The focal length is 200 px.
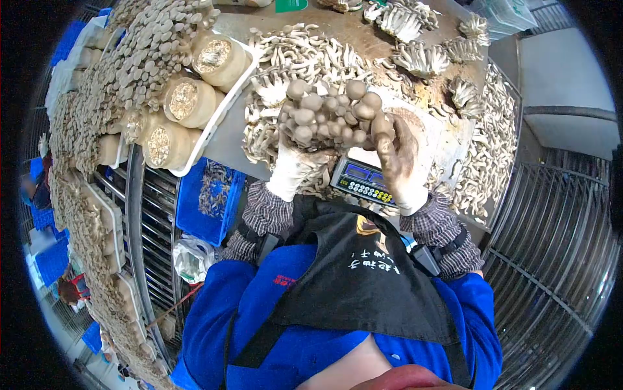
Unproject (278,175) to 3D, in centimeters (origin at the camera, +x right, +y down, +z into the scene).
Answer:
(-8.0, -3.4, 35.1)

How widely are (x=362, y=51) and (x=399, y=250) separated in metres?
0.599

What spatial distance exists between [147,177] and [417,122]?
1.816 m

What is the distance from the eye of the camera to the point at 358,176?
553mm

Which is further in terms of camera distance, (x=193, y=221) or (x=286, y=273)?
(x=193, y=221)

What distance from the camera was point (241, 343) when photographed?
0.152 metres

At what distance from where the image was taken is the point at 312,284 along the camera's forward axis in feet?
0.766

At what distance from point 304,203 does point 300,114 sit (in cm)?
36.6

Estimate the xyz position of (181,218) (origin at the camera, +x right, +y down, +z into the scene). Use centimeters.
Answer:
(-102.9, 17.4, 117.6)

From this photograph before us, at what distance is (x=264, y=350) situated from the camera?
0.500 ft

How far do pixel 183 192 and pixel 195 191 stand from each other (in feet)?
0.613

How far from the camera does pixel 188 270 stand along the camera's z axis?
109.5 cm

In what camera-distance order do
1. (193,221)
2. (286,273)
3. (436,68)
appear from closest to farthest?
1. (286,273)
2. (436,68)
3. (193,221)

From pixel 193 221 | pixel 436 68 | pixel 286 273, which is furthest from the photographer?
pixel 193 221

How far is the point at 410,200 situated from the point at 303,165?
0.590 ft

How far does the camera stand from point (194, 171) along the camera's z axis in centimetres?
119.0

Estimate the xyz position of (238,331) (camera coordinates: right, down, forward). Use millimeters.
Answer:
(-92, 151, 166)

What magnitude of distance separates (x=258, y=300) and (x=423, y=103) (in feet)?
2.329

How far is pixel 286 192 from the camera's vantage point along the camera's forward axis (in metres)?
0.375

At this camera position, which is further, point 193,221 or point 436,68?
point 193,221

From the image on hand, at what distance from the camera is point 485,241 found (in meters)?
1.652

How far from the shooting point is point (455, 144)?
1.987ft
